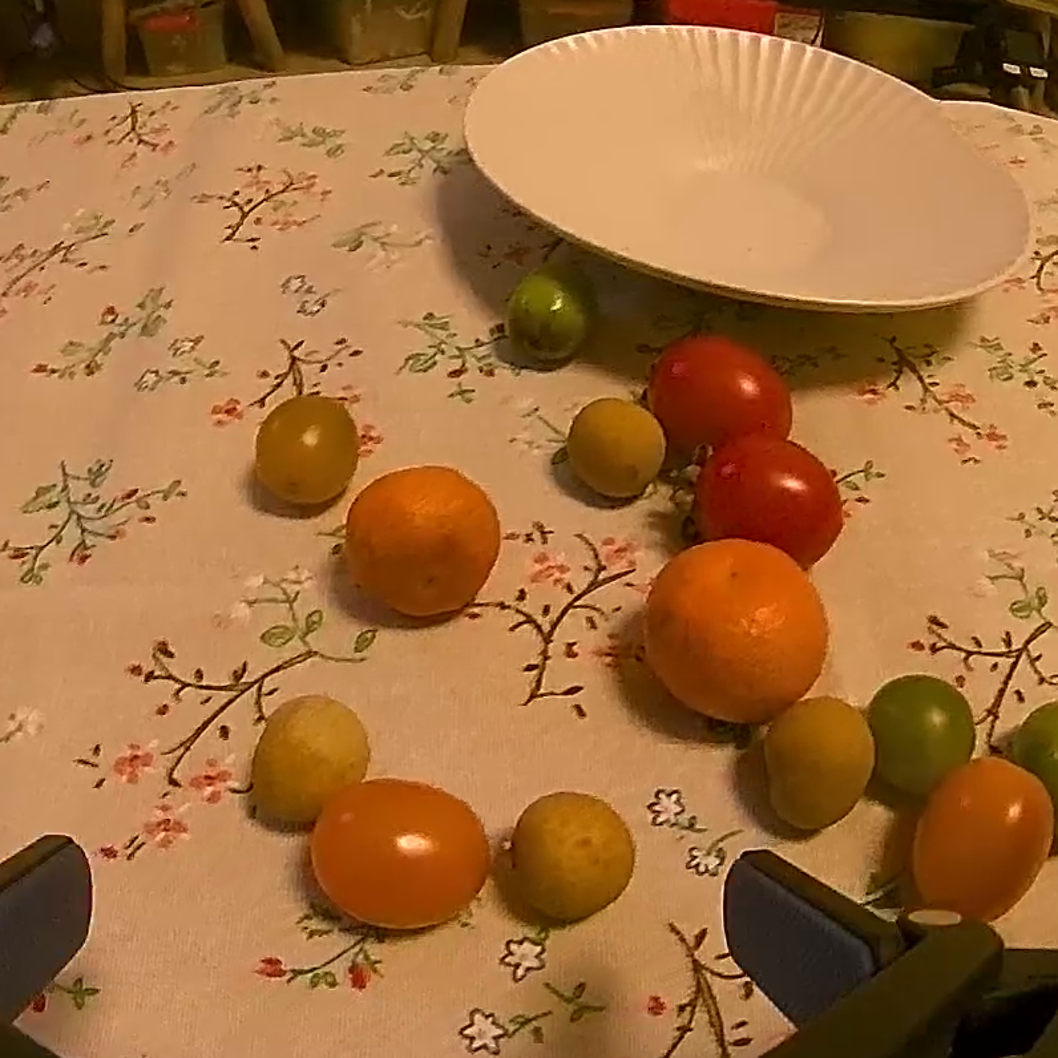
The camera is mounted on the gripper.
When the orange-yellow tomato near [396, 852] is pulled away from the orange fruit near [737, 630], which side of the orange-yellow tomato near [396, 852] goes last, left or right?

right

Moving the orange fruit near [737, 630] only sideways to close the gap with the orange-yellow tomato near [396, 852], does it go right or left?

left

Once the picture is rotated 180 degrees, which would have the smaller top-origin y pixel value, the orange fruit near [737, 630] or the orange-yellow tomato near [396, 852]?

the orange-yellow tomato

